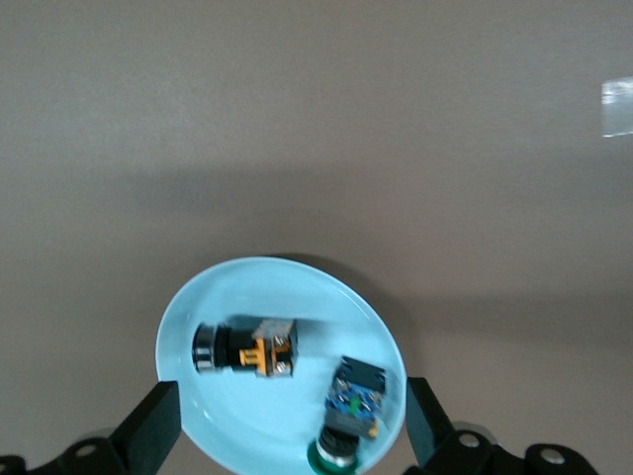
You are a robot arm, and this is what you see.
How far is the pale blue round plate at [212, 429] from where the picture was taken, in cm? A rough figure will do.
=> It's roughly 31 cm from the lens.
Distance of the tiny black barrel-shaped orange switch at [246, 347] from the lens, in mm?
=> Roughly 247 mm.
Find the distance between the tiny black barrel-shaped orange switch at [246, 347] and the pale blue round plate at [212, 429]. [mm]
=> 109 mm
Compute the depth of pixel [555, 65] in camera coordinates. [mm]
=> Estimated at 207 mm.
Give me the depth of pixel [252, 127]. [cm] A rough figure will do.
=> The depth is 25 cm.
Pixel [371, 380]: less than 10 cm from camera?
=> no
